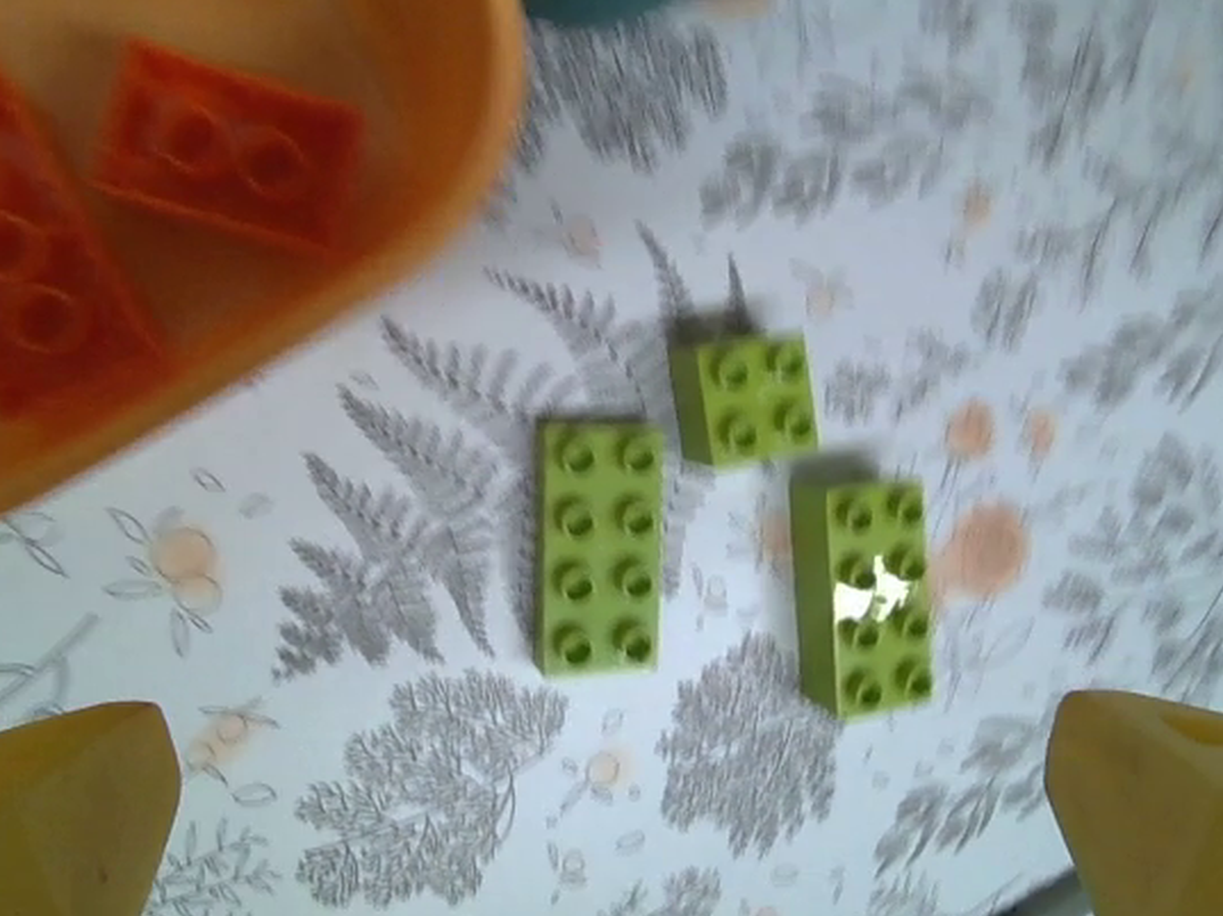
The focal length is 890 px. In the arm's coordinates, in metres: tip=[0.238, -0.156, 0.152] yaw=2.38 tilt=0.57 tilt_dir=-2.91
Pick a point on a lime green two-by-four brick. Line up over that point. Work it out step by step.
Lime green two-by-four brick: at (866, 648)
Where the gripper would land: (431, 561)
Error right in the picture ≈ 0.113 m
Error up in the picture ≈ -0.027 m
Picture right, in the arm's axes = (cos(yaw), sin(yaw)) = (cos(2.38), sin(2.38)) = (-0.724, 0.690)
Picture up, in the arm's axes = (-sin(yaw), cos(yaw)) = (-0.690, -0.724)
Move = error right · picture right + error up · picture up = 0.113 · (-0.724, 0.690) + (-0.027) · (-0.690, -0.724) = (-0.063, 0.098) m
New position = tip + move = (0.238, -0.156) + (-0.063, 0.098) = (0.175, -0.058) m
Distance to move = √((-0.063)² + 0.098²) = 0.117 m
Lined up already (within 0.02 m)? 0.117 ≥ 0.02, so no
